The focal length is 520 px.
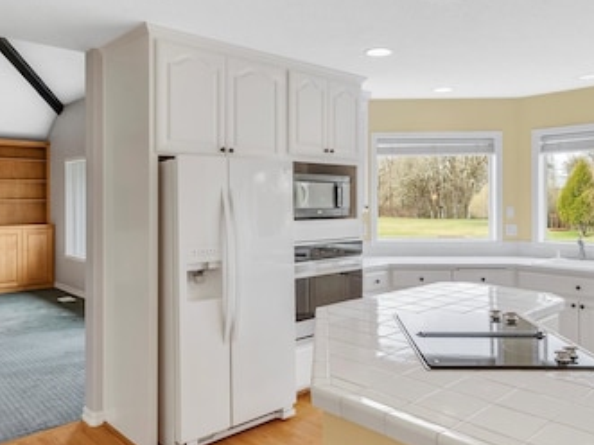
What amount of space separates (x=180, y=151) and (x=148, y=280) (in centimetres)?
73

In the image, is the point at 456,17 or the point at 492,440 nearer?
the point at 492,440

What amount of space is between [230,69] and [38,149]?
20.2 feet

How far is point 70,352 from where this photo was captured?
4.85 meters

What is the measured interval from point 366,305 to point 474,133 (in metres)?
3.15

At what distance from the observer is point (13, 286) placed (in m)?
7.70

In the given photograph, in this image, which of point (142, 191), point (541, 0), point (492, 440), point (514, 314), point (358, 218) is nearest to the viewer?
point (492, 440)

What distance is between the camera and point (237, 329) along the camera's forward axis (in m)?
3.07

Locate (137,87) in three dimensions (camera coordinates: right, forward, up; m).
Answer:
(-0.88, 2.88, 0.75)

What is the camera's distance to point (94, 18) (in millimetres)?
2678

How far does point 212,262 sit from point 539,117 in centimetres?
339

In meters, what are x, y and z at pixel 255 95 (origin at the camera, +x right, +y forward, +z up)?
(-0.25, 3.26, 0.80)

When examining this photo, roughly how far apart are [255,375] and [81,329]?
3181mm

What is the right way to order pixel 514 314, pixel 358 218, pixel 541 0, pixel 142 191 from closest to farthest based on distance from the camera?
1. pixel 514 314
2. pixel 541 0
3. pixel 142 191
4. pixel 358 218

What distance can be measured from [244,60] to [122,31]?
2.34ft

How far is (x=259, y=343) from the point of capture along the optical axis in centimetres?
319

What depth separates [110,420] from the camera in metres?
3.27

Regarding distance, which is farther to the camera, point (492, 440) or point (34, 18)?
point (34, 18)

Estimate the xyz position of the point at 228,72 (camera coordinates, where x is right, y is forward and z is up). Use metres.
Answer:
(-0.40, 3.11, 0.90)

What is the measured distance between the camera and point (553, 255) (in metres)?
4.59

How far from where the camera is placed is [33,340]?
17.2 feet

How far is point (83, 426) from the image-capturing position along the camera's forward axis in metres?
3.31

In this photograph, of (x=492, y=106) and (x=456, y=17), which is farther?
(x=492, y=106)
